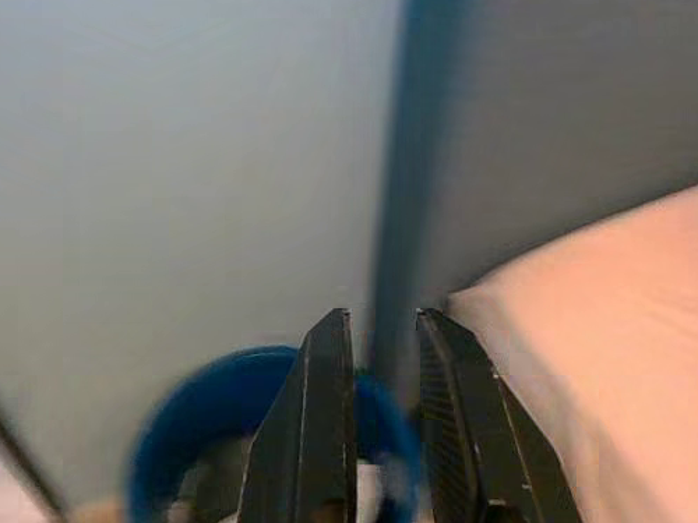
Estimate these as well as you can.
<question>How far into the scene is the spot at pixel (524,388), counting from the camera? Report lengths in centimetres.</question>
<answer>About 49.6 centimetres.</answer>
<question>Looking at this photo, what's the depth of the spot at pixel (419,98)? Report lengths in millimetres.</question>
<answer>About 452 millimetres.</answer>
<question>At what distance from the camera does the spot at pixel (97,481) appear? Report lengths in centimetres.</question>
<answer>About 76.9 centimetres.</answer>
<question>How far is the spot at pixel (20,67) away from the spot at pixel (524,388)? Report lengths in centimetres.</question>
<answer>About 45.3 centimetres.</answer>
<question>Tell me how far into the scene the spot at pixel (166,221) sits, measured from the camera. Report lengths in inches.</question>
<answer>About 19.5 inches.</answer>
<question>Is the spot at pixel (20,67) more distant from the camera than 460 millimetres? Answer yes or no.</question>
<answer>No.</answer>
